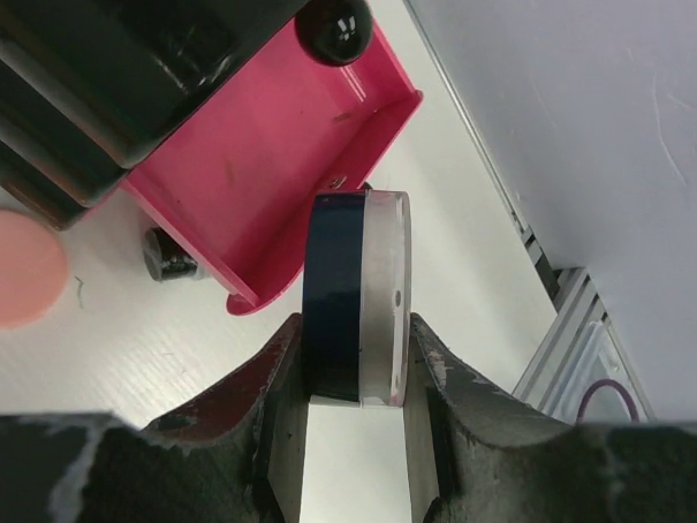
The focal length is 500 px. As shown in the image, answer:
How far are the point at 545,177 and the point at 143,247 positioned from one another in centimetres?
44.9

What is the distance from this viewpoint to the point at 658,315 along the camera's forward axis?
57.9 cm

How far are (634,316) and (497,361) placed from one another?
0.245 metres

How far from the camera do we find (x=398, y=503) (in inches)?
14.98

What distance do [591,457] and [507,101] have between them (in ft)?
1.830

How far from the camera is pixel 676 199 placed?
1.595ft

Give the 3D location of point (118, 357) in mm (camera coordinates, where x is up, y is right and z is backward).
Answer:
(-52, -125, -272)

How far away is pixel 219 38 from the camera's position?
126 mm

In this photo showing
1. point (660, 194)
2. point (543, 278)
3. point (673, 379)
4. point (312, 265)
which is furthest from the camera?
point (673, 379)

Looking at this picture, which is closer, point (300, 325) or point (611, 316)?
point (300, 325)

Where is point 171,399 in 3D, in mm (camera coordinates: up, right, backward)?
(-79, -101, -287)

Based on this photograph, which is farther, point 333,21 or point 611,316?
point 611,316

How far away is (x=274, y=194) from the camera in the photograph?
10.38 inches

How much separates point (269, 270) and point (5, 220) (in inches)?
4.86

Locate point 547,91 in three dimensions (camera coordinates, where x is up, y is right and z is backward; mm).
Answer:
(174, 204, -502)

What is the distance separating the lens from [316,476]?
0.339m

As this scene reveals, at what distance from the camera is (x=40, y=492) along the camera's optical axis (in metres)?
0.031

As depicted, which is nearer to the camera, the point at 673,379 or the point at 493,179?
the point at 493,179

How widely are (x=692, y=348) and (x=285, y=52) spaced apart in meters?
0.582

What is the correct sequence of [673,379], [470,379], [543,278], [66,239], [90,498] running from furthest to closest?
[673,379]
[543,278]
[66,239]
[470,379]
[90,498]

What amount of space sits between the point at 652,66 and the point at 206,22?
448 millimetres

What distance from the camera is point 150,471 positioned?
0.040 metres

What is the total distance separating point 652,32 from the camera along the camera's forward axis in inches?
16.37
